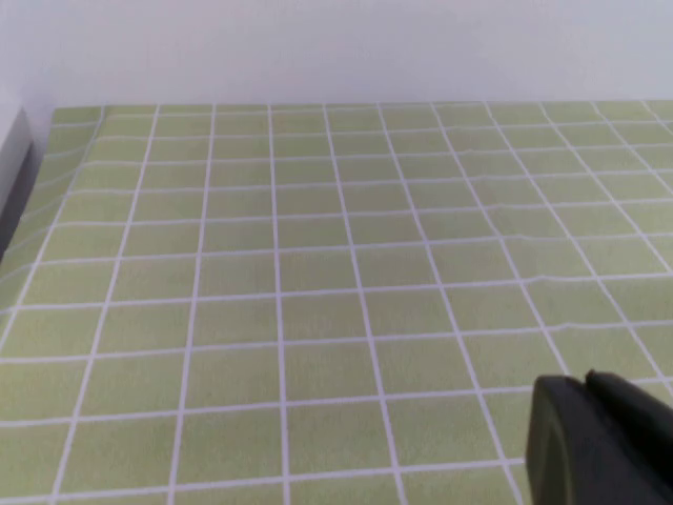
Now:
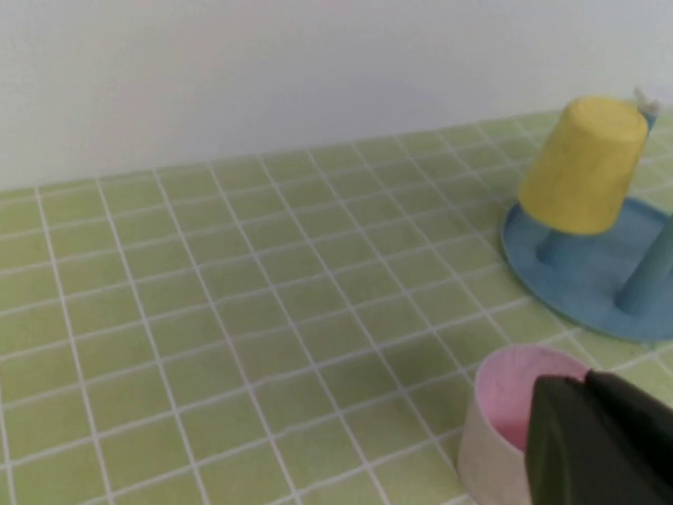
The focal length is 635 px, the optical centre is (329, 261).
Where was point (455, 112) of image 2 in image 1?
out of view
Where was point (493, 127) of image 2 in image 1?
out of view
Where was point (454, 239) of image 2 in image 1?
out of view
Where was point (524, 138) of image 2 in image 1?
out of view
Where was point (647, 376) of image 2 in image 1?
out of view
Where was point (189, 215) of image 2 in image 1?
[465, 149]
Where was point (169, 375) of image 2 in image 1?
[445, 258]
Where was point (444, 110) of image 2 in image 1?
out of view
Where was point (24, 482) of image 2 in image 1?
[303, 309]
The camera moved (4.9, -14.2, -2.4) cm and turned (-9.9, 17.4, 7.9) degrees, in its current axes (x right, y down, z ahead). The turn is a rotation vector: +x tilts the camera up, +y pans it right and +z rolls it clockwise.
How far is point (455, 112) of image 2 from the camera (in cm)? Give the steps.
Same point in image 1: out of view, so can't triangulate
Depth ≈ 64.5 cm
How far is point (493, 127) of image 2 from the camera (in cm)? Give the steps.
Same point in image 1: out of view, so can't triangulate
Depth ≈ 67.0 cm
